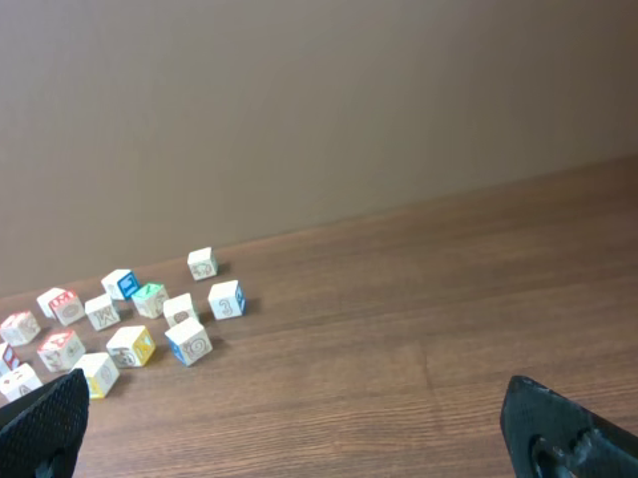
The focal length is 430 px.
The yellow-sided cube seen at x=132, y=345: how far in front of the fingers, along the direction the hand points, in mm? Around 264 mm to go.
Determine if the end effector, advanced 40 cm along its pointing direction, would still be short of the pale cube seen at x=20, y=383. no
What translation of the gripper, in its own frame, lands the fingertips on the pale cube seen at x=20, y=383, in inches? Move 10.2 in to the left, 8.7 in down and 9.3 in forward.
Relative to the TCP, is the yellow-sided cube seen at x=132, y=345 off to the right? no
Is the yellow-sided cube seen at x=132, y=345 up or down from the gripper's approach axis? Move the gripper down.
